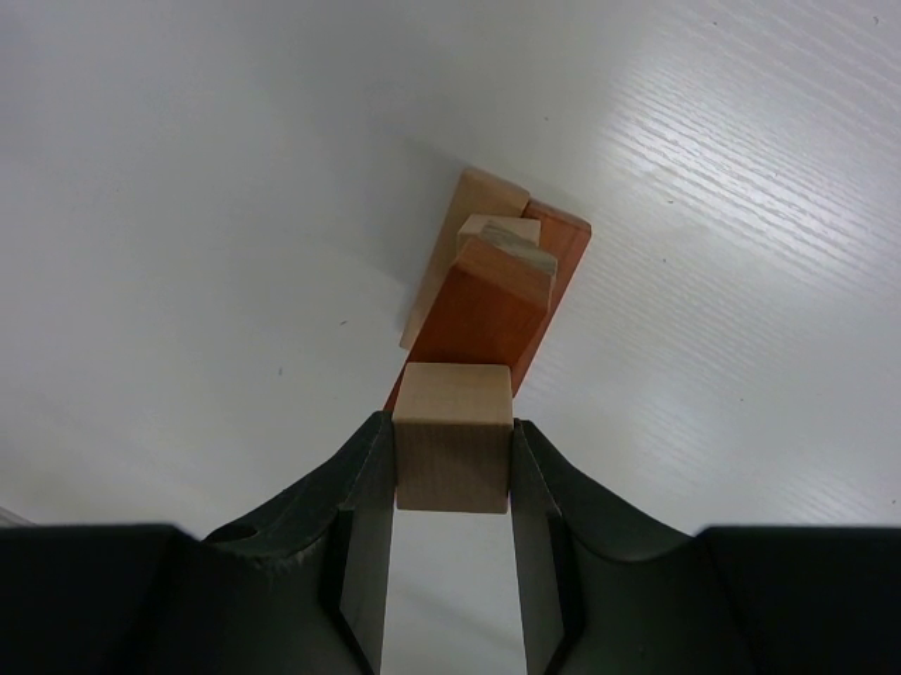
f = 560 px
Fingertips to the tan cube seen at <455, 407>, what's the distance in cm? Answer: The Euclidean distance from the gripper fingertips to the tan cube seen at <455, 407> is 1.4 cm.
